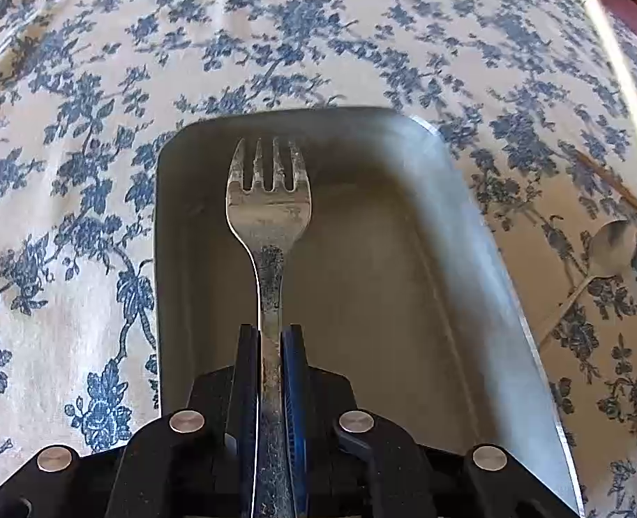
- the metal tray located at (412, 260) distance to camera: 21.0 centimeters.
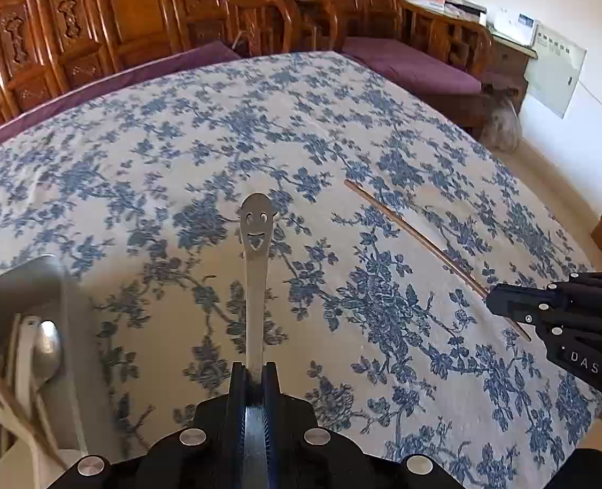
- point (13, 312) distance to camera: 20.2 centimeters.
